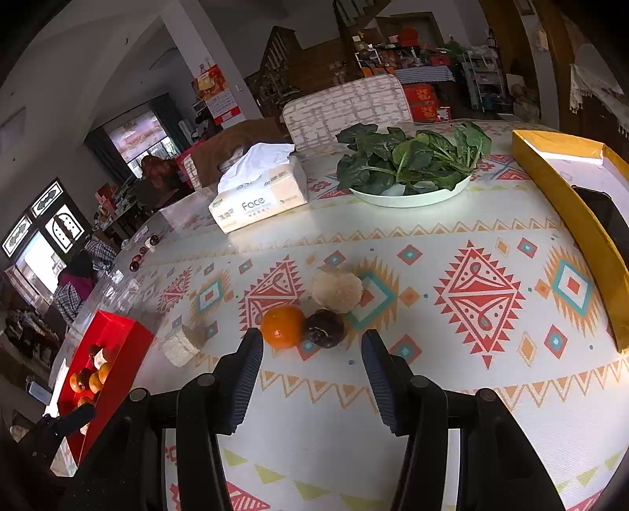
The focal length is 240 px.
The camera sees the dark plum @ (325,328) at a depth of 157 mm.
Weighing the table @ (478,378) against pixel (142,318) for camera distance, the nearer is the table @ (478,378).
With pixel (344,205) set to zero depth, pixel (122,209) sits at 2611 mm.
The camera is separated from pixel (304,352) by 175 mm.
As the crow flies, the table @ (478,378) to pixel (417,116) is 2156 mm.
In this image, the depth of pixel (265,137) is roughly 761 mm.
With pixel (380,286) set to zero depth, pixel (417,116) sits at 1385 mm.
